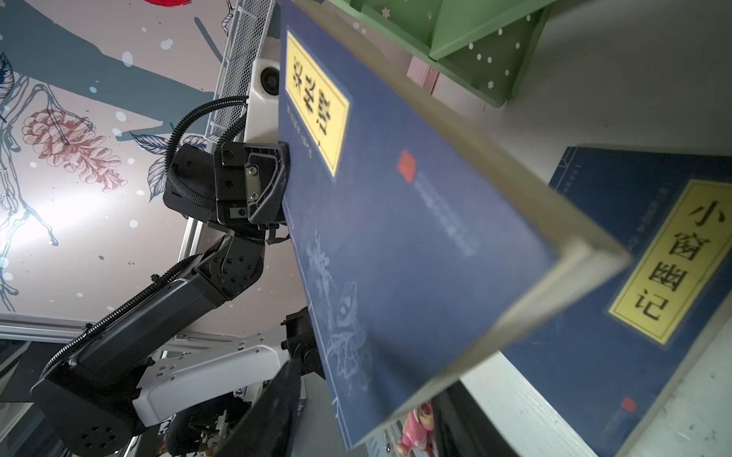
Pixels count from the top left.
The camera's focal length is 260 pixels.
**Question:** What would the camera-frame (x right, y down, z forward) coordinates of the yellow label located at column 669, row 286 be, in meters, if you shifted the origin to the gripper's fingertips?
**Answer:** [0.186, -0.015, 0.062]

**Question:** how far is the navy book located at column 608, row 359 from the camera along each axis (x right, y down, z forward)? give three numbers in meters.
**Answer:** [0.165, 0.085, 0.174]

